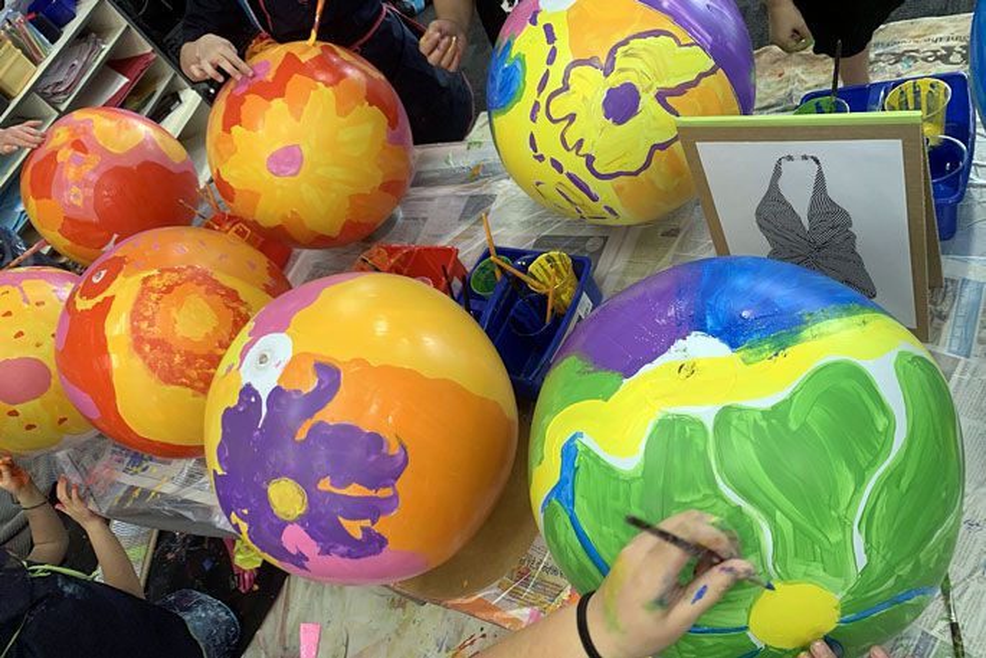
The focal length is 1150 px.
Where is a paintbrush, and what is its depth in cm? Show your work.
Pixel: (690, 547)
Opposite edges: (626, 517), (775, 588)
Span in pixels = sqrt((775 - 626)^2 + (588 - 517)^2) = 165 px
True span ≈ 15.7 cm
Distance from the camera = focal length * true span / span in pixels = 1150 * 15.7 / 165 = 109.4 cm
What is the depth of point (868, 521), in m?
1.13
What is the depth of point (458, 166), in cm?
215.2
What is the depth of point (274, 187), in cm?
178.0
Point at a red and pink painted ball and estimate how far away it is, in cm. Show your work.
Pixel: (159, 333)
Opposite edges: (98, 425), (222, 235)
Span in pixels = sqrt((222 - 98)^2 + (425 - 235)^2) = 227 px
True span ≈ 32.1 cm
Distance from the camera = focal length * true span / span in pixels = 1150 * 32.1 / 227 = 162.6 cm
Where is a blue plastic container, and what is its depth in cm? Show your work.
Pixel: (952, 128)
Opposite edges: (883, 82), (968, 186)
Span in pixels = sqrt((968 - 883)^2 + (186 - 82)^2) = 134 px
True span ≈ 18.3 cm
Distance from the camera = focal length * true span / span in pixels = 1150 * 18.3 / 134 = 157.1 cm
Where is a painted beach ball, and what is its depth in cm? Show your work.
Pixel: (359, 431)
Opposite edges: (261, 552), (459, 310)
Span in pixels = sqrt((459 - 261)^2 + (552 - 310)^2) = 313 px
True span ≈ 37.0 cm
Distance from the camera = focal length * true span / span in pixels = 1150 * 37.0 / 313 = 135.9 cm
